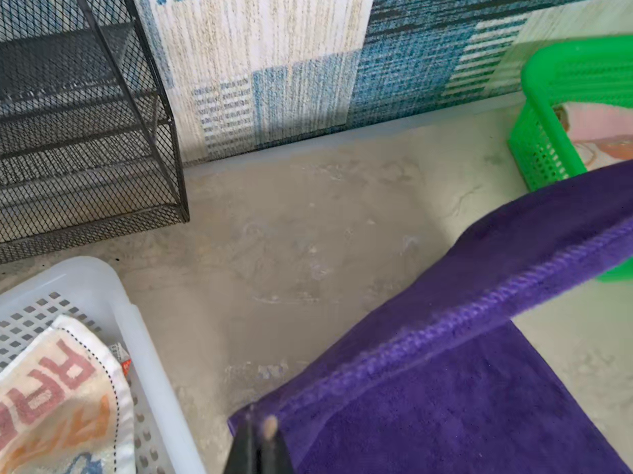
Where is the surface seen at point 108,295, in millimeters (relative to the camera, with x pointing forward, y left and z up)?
(249, 164, -44)

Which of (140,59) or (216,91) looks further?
(216,91)

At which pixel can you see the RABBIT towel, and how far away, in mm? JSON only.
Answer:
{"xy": [27, 422], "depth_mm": 272}

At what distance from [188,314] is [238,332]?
0.057 m

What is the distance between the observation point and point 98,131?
32.1 centimetres

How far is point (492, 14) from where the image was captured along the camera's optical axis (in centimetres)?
41.4

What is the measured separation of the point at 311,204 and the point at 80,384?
0.295 m

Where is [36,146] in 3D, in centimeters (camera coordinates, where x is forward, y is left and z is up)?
(30.9, 29.4, 8.8)

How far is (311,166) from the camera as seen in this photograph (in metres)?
0.439

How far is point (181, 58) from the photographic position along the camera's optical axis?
313 mm

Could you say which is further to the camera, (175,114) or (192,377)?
(175,114)

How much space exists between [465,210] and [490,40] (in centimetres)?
20.2

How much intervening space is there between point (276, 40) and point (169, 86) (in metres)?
0.122

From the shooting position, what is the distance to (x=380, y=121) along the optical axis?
50.7 centimetres

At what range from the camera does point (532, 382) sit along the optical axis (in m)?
0.370

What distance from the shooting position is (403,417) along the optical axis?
34.3 centimetres

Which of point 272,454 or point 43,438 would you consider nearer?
point 272,454

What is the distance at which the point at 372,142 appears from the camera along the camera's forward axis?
464mm
